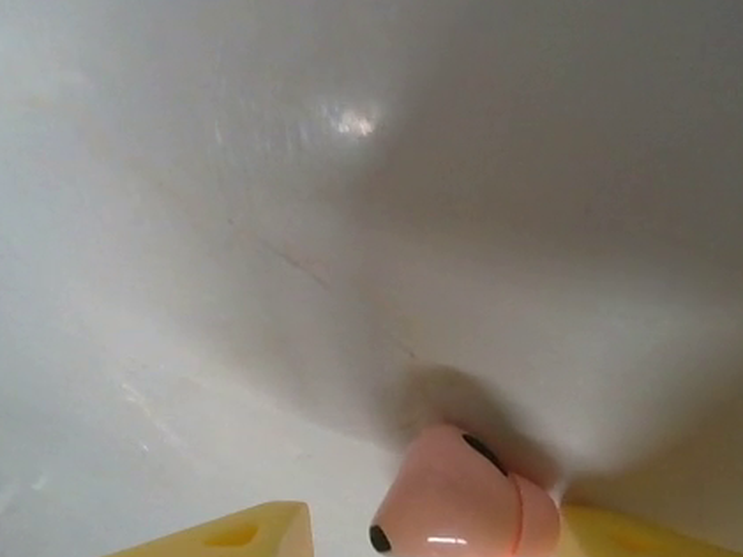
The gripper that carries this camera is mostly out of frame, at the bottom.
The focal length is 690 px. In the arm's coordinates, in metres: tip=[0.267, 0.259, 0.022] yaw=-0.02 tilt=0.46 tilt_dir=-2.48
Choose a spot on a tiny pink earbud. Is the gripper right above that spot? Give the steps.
Tiny pink earbud: pixel (452, 508)
Spot straight below the gripper: (451, 493)
Gap right in the image ≈ 0.003 m
Gap up in the image ≈ 0.014 m, ignoring height (the point only appears below the landing spot because of the viewpoint)
Image right, in the arm's axes = (cos(yaw), sin(yaw)) = (cos(-0.02), sin(-0.02)) = (1.000, -0.020)
Image up, in the arm's axes = (-sin(yaw), cos(yaw)) = (0.020, 1.000)
Move = gap right × image right + gap up × image up = 0.003 × (1.000, -0.020) + 0.014 × (0.020, 1.000) = (0.003, 0.014) m
Goal = tip + move = (0.267, 0.259) + (0.003, 0.014) = (0.270, 0.273) m
Distance to move = √(0.003² + 0.014²) = 0.014 m
Lined up (within 0.02 m)? 0.014 < 0.02, so yes
